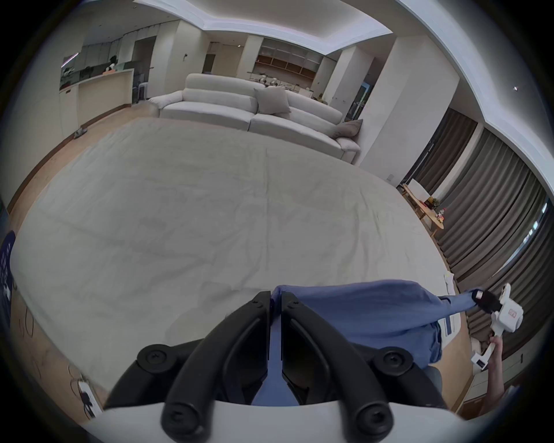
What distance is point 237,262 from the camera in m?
0.304

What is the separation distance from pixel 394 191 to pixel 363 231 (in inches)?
32.22

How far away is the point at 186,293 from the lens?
233mm

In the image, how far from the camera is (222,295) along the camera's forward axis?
25.4cm

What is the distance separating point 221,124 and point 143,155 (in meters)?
1.408

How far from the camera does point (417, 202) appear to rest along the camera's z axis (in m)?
1.371

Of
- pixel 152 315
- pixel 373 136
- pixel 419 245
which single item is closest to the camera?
pixel 152 315

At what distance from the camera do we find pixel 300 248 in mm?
379

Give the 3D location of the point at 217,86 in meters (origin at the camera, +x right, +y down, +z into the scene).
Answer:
(-0.806, -1.853, 1.639)

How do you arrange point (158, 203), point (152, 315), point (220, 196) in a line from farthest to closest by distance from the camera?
point (220, 196), point (158, 203), point (152, 315)

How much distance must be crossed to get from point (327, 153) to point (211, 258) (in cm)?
190.4

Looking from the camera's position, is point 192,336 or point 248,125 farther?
point 248,125

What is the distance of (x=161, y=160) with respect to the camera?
1.433 ft

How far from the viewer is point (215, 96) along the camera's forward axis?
1.687 m

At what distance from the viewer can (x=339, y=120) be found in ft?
6.598

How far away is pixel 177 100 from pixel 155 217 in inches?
90.21

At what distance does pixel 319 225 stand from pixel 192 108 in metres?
2.008

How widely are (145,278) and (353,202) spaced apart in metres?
0.710

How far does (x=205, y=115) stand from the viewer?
1452 millimetres

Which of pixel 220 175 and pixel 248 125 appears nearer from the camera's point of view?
pixel 220 175

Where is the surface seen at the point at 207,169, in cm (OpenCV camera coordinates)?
(-22.0, -16.9, 47.2)

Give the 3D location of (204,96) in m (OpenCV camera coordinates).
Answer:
(-0.987, -1.721, 1.661)

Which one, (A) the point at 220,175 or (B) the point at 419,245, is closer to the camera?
(A) the point at 220,175
